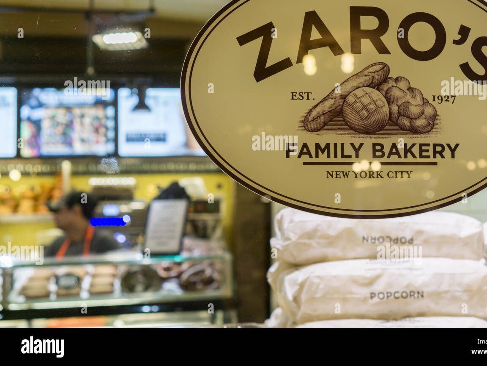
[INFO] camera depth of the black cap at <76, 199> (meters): 2.63
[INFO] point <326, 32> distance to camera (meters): 2.60
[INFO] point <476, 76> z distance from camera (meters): 2.62
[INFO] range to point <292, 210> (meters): 2.59
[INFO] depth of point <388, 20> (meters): 2.62
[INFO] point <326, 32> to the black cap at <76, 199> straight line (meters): 1.50
